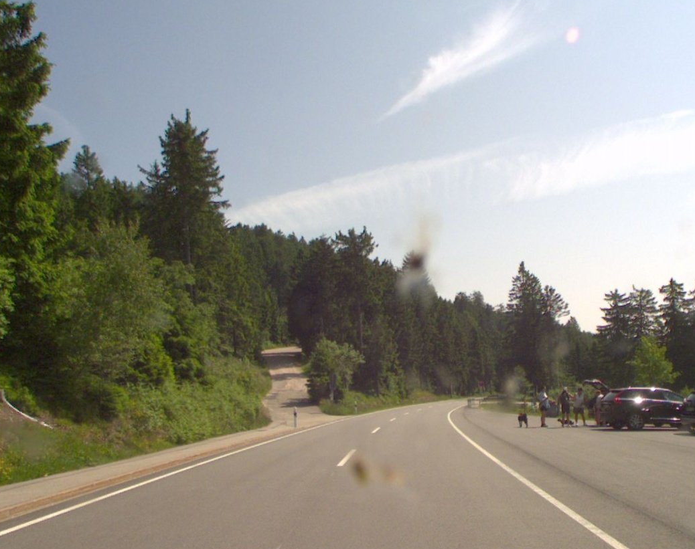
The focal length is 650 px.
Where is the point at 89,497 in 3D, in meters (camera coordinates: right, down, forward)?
(-4.08, 3.51, 10.05)

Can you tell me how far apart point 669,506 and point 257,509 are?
17.6ft

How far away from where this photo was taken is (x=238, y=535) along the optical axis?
6720 millimetres

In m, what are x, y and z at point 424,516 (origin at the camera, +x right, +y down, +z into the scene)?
(0.94, 2.89, 7.47)

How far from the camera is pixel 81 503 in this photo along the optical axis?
929 centimetres

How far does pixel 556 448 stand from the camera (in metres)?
16.1

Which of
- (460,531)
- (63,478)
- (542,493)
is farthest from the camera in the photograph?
(63,478)

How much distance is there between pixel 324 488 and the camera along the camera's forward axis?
999 centimetres

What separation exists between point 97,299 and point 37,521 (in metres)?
14.4

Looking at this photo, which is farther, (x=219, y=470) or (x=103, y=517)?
(x=219, y=470)

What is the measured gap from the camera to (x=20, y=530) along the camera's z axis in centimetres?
750

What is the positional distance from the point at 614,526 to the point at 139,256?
17.5m

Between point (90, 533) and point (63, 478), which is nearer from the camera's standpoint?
point (90, 533)

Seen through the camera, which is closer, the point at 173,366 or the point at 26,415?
the point at 26,415

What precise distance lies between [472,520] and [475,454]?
806 centimetres

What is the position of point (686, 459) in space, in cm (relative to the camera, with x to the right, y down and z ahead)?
(713, 380, 1284)

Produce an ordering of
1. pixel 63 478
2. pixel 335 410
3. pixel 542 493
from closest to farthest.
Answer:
pixel 542 493, pixel 63 478, pixel 335 410

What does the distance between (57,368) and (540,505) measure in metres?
16.2

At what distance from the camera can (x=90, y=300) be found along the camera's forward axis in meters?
21.6

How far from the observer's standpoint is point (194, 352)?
32508mm

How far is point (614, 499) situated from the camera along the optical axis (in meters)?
8.30

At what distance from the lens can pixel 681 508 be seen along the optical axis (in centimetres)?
749

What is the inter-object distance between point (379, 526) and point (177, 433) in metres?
16.7
